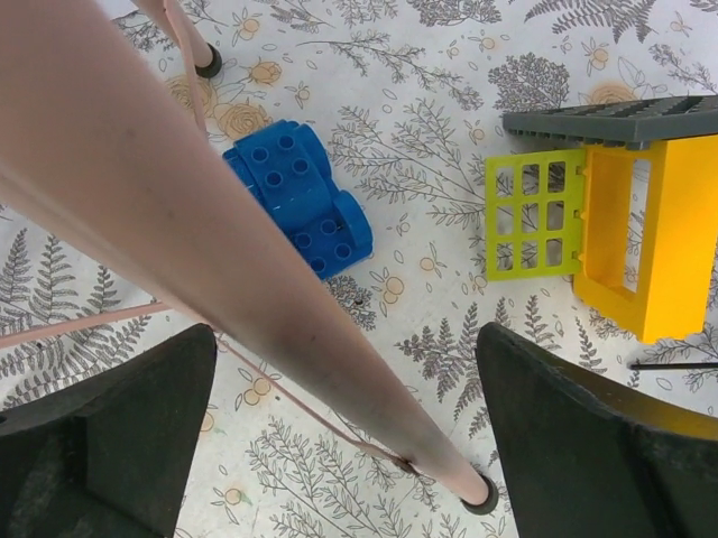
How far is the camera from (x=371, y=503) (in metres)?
0.258

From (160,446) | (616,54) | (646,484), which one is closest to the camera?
(646,484)

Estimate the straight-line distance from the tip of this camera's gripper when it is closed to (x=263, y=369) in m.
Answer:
0.136

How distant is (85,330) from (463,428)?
220mm

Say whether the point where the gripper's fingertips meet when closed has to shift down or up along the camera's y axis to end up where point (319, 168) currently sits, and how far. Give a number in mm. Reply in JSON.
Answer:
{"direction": "up", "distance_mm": 76}

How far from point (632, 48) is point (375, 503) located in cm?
35.2

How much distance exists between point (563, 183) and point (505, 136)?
0.216ft

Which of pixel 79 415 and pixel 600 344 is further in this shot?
pixel 600 344

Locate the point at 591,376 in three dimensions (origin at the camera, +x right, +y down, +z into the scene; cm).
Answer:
(4.7, 2.2, 9.9)

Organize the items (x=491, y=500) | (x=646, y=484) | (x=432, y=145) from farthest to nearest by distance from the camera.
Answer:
1. (x=432, y=145)
2. (x=491, y=500)
3. (x=646, y=484)

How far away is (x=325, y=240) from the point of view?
0.271 m

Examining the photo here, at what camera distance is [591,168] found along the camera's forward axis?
10.36 inches

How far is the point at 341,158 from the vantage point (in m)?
0.308

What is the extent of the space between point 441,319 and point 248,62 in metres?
0.209

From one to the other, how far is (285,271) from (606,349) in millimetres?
283

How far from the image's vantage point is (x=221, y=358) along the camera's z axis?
270mm

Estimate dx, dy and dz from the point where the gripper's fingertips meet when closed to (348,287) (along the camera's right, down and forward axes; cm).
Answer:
(-0.2, -0.9, 13.8)

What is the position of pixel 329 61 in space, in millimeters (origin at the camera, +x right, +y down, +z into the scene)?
(-20, -139, 325)

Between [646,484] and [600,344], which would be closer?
[646,484]

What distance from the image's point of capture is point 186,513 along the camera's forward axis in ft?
0.815

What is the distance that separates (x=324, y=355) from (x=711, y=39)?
1.403 ft

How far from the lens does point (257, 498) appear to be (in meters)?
0.254

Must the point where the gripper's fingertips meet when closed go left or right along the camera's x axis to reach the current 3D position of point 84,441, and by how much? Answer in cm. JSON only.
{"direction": "left", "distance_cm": 4.0}

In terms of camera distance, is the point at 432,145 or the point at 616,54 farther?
the point at 616,54

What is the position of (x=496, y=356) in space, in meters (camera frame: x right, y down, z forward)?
(0.037, 0.024, 0.132)

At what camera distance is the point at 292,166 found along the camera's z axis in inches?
10.18

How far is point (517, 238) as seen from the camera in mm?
280
